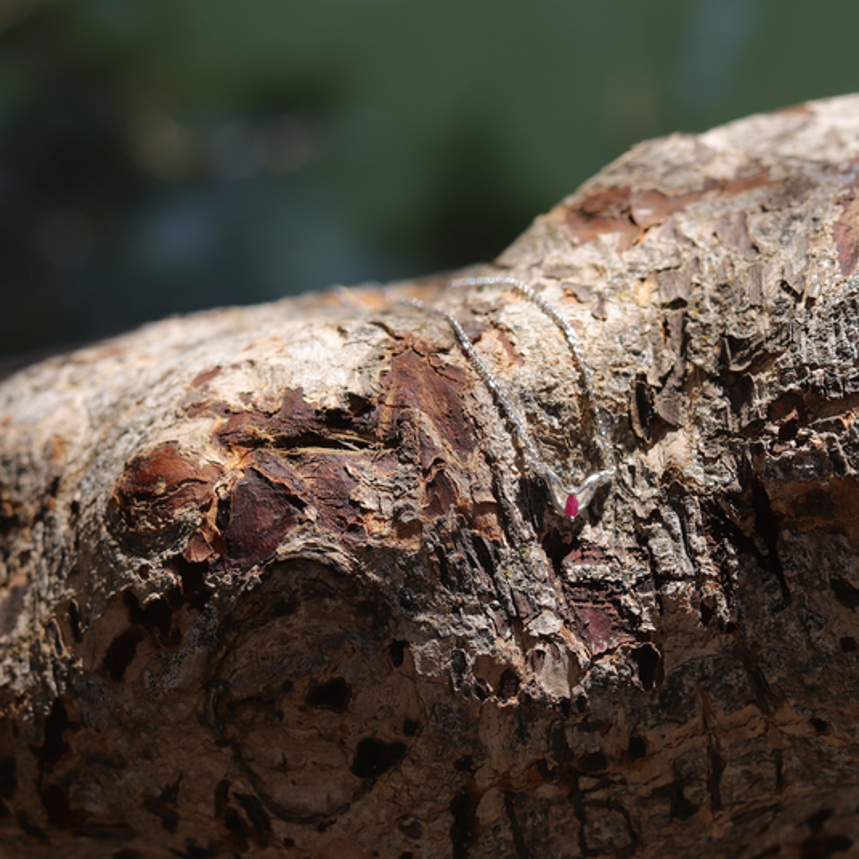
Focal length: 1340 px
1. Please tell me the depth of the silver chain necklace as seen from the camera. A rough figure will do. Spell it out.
twenty-six centimetres
